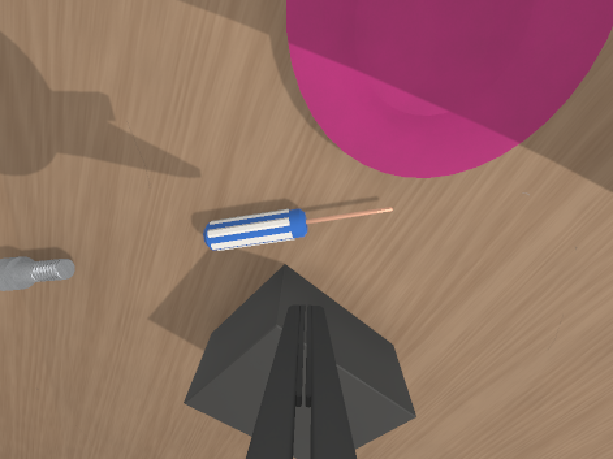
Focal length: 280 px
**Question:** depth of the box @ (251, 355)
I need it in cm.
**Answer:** 18 cm

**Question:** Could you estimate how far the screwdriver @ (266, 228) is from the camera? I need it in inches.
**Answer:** 7 in

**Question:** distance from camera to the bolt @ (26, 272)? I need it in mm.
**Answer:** 205 mm

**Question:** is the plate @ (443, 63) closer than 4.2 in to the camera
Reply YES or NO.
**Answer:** NO

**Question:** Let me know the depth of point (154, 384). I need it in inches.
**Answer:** 11 in

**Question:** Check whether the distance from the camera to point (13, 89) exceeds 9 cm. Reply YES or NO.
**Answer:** YES

